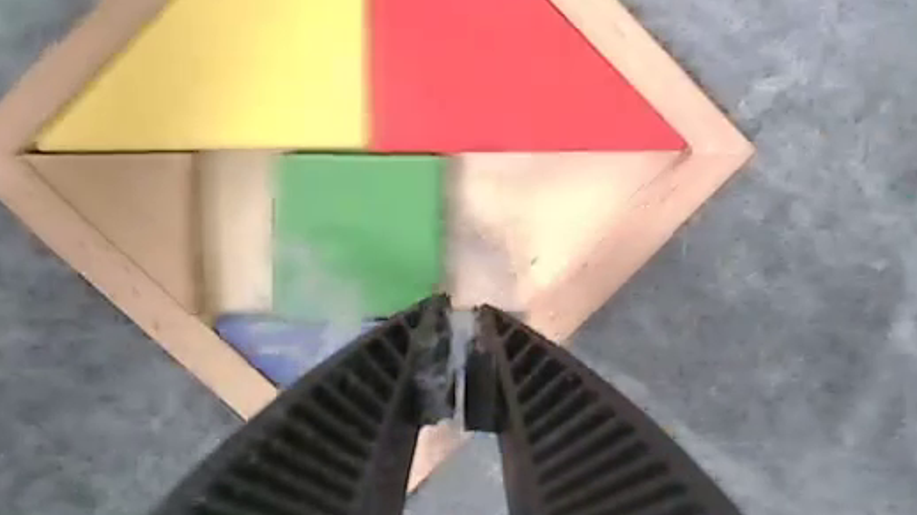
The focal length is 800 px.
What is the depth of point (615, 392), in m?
0.111
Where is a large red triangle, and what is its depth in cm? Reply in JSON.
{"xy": [480, 66], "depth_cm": 17.3}
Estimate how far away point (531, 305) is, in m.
0.181
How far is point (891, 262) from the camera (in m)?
0.190
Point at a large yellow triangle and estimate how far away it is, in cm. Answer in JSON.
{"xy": [252, 61], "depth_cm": 16.8}
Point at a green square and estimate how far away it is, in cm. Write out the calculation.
Pixel: (358, 216)
Endpoints: (275, 236), (443, 238)
Size in pixels = sqrt((443 - 275)^2 + (238 - 236)^2) = 168 px
True size ≈ 3.6 cm
Distance from the camera = focal length * true size / size in pixels = 800 * 3.6 / 168 = 17.1 cm
